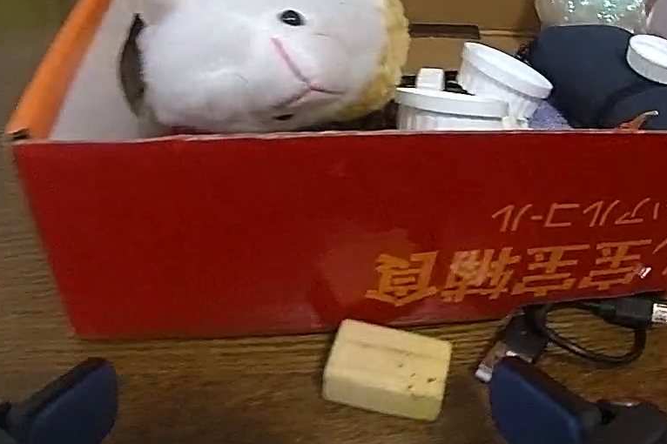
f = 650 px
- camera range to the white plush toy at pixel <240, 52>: 17 cm
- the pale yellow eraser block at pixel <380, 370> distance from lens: 16 cm
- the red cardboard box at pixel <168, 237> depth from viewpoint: 16 cm
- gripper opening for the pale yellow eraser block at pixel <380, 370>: 3 cm
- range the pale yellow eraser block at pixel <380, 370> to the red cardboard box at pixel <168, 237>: 6 cm
